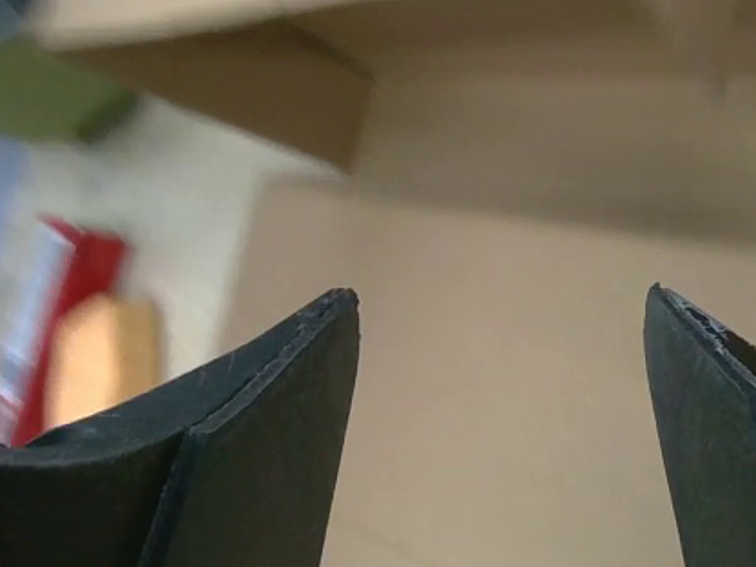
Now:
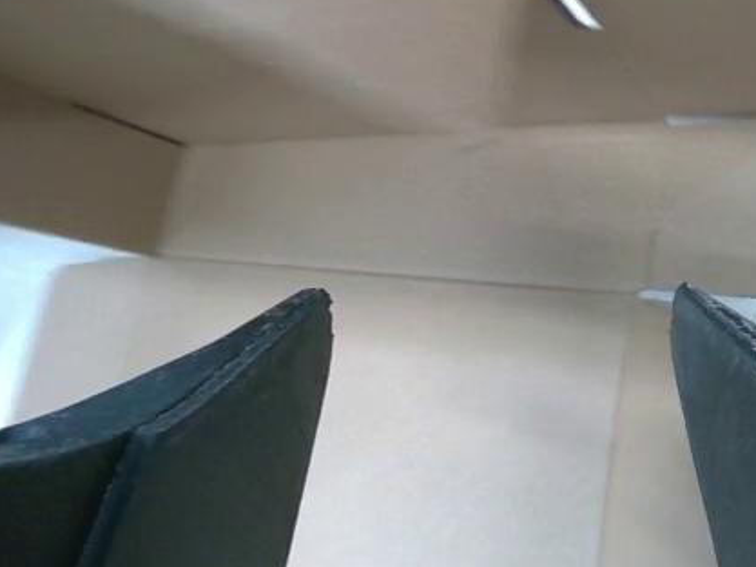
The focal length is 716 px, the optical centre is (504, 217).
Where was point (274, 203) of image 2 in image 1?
[464, 122]
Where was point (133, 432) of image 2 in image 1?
on the gripper
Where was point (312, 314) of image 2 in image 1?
on the gripper
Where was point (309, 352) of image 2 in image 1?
on the gripper
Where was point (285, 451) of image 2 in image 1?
on the gripper
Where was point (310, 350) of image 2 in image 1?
on the gripper
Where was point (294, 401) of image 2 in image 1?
on the gripper
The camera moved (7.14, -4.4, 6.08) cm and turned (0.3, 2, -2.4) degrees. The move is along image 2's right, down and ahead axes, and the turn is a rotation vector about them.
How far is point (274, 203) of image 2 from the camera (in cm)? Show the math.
Same point in image 1: (464, 122)
Lens distortion: small
Without the rotation = (464, 122) rotated by (-0.3, -2, 2.4) degrees = (443, 123)
Disparity in x = 443 - 274 = 169 px
Pixels from centre = 443 - 504 = -61 px
Depth = (focal length × move right - pixels from centre × move ahead) / disparity = (716 × 7.14 - (-61) × 6.08) / 169 = (5112.24 - (-370.88)) / 169 = 5483.12 / 169 = 32.4 cm
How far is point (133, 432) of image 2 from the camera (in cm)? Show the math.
Same point in image 1: it moves with the camera, so can't triangulate
Estimated depth ≈ 7.5 cm
